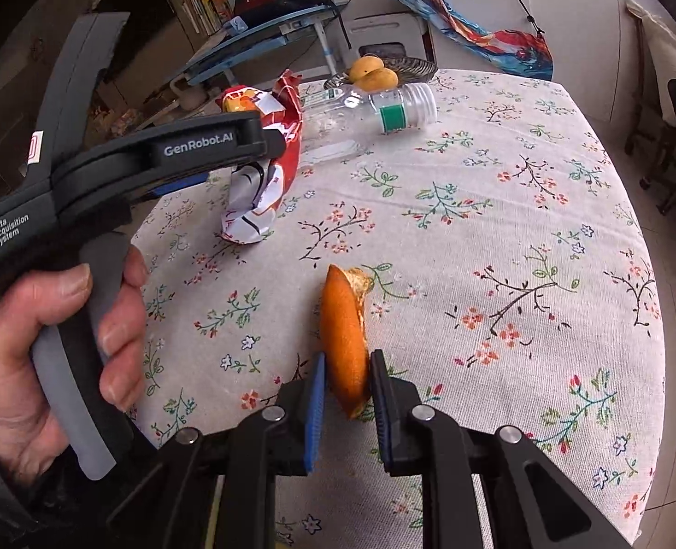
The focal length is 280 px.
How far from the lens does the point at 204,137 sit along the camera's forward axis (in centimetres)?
8.8

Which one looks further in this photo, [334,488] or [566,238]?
[566,238]

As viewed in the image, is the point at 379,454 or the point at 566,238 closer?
the point at 379,454

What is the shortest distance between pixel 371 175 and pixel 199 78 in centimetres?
131.1

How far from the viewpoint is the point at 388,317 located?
13.6cm

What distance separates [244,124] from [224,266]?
4.73 inches

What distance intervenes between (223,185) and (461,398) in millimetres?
281

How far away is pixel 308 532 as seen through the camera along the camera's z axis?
83 millimetres

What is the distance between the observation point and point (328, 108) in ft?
0.63

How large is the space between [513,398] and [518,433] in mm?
43

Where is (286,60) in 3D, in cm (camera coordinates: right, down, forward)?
(-28.2, -114.4, 117.7)

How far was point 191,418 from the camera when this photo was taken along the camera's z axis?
0.13 m

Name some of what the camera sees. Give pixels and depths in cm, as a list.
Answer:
- curved orange peel (343, 314): 12.0 cm

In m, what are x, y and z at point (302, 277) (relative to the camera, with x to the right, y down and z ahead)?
(-0.021, 0.002, 0.168)

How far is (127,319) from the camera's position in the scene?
10.0cm

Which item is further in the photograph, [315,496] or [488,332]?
[488,332]

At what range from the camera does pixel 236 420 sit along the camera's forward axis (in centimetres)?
12.5

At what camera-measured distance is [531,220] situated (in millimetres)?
139
